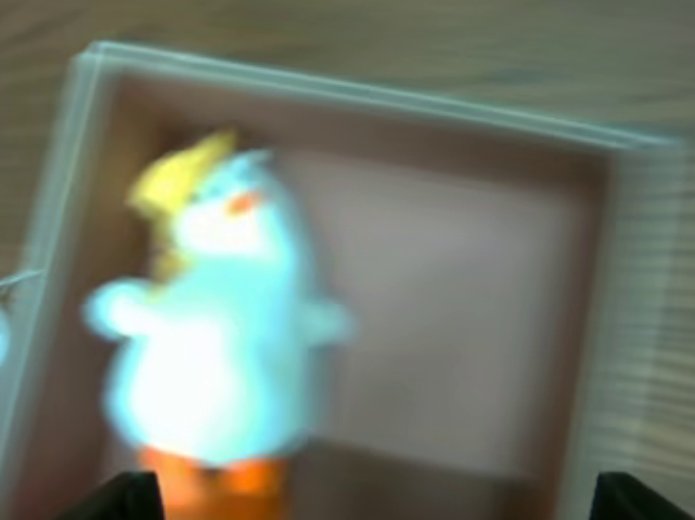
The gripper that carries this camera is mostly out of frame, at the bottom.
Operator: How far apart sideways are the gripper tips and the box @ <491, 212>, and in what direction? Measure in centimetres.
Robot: right by 5.7 centimetres
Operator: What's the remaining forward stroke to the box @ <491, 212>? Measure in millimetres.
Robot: 199 millimetres
